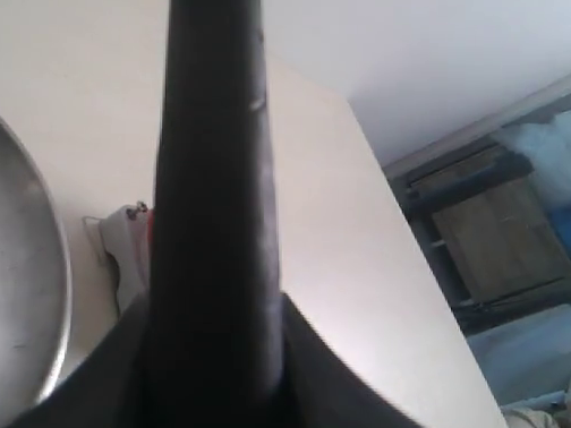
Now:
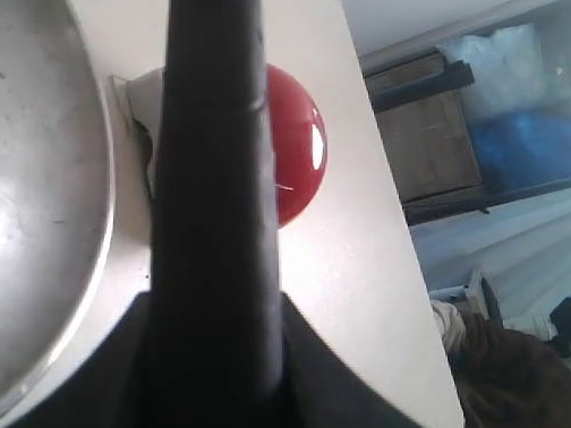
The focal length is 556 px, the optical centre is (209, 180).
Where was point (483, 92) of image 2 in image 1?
[554, 177]
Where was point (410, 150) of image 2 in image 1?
[488, 245]
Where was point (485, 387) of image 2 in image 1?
out of view
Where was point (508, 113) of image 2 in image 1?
out of view
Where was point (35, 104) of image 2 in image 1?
[5, 250]
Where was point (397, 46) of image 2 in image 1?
[433, 146]
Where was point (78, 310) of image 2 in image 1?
hidden
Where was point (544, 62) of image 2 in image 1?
out of view
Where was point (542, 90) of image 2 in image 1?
out of view
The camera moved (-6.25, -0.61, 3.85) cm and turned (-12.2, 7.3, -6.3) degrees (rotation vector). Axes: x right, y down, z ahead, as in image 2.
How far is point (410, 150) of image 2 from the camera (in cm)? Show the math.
In image 1: (488, 245)
Lens distortion: small
With the camera's turn undone = (488, 245) rotated by (12.2, -7.3, 6.3) degrees = (401, 151)
Disparity in x = 401 - 410 = -9 px, too small to triangulate
Estimated depth ≈ 419.2 cm
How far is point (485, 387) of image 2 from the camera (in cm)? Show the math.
In image 1: out of view, so can't triangulate
Estimated depth ≈ 117.7 cm
